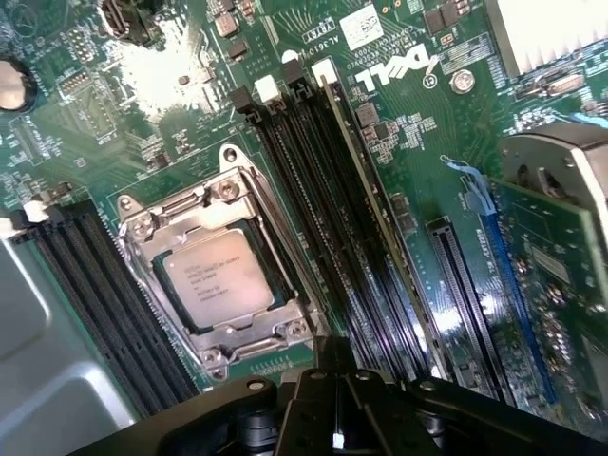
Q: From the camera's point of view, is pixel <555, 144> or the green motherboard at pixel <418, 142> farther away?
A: the green motherboard at pixel <418, 142>
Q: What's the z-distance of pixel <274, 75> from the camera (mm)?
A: 145 mm
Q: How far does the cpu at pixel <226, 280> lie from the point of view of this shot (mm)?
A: 165 mm
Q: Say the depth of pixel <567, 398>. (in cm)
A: 13.5 cm
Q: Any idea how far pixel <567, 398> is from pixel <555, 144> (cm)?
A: 10.3 cm
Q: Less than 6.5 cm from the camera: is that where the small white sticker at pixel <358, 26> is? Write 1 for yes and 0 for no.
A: 0
